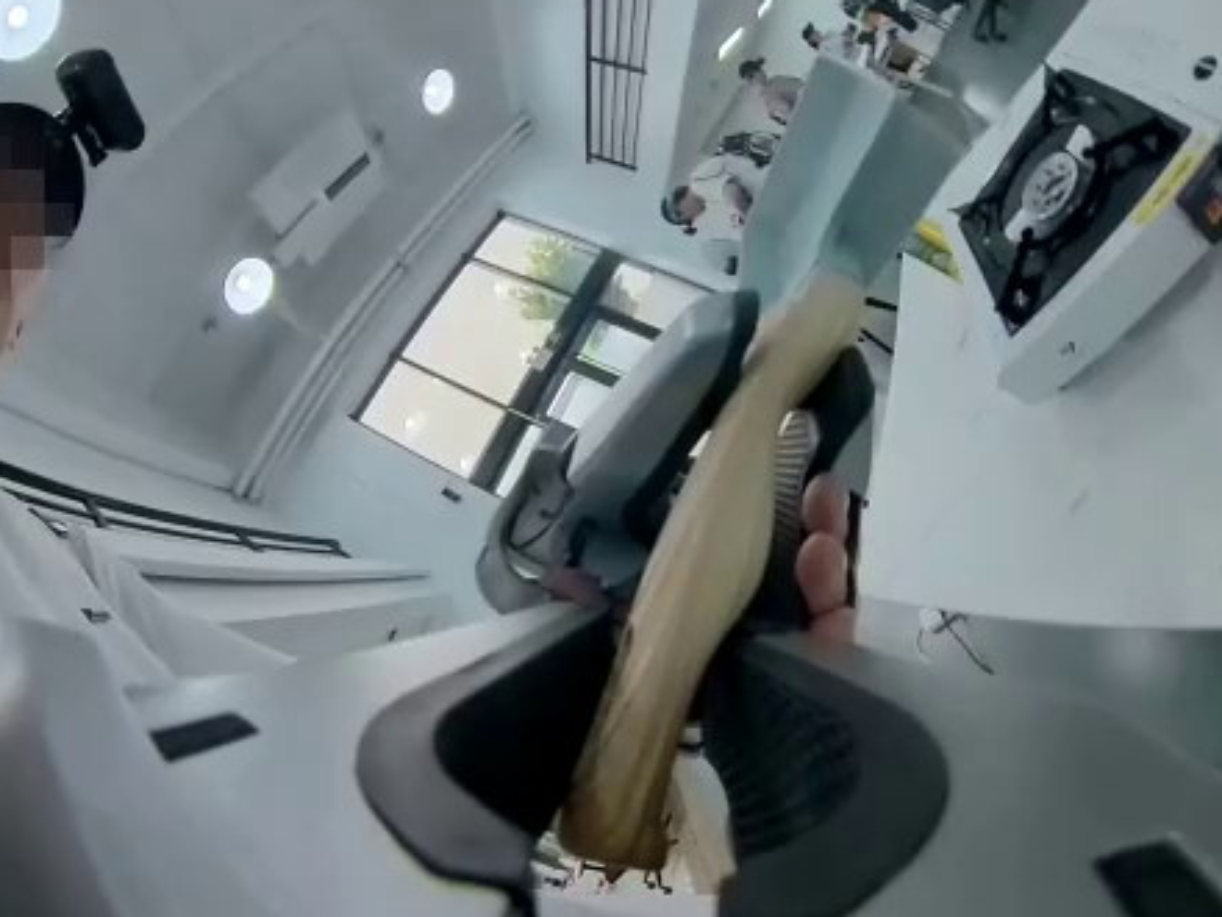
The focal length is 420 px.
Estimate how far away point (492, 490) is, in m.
4.19
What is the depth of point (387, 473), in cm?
388.3
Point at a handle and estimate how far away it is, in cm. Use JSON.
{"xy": [712, 554], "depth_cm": 8.9}
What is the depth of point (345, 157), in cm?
336.3
